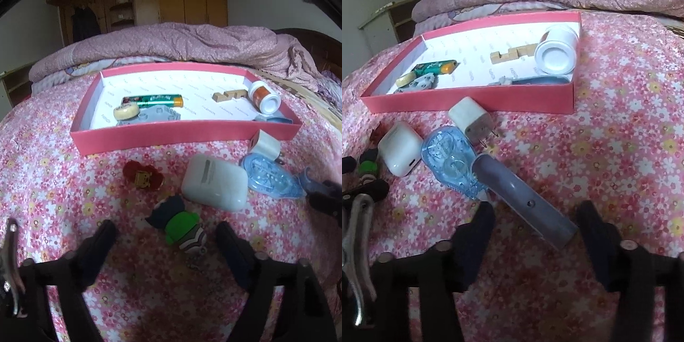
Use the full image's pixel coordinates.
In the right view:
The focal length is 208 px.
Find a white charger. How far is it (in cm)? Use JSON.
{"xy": [473, 121], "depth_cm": 14.8}
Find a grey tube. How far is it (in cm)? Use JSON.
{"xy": [523, 201], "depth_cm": 12.3}
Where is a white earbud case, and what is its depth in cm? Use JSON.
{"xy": [400, 148], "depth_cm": 15.2}
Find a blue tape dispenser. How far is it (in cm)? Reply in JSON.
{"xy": [451, 162], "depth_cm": 14.7}
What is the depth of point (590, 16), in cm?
40.4
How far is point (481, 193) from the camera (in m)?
0.133
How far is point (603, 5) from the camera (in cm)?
53.4
